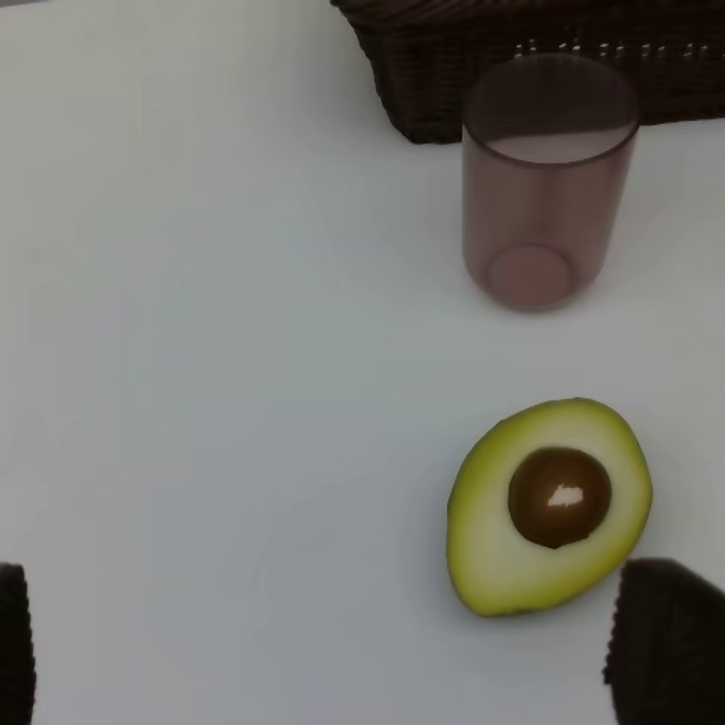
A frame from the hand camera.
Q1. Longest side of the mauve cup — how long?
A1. 0.109 m

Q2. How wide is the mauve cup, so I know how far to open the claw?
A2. 0.061 m

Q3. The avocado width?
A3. 0.074 m

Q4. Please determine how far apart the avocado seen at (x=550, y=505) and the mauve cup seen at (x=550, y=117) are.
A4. 0.163 m

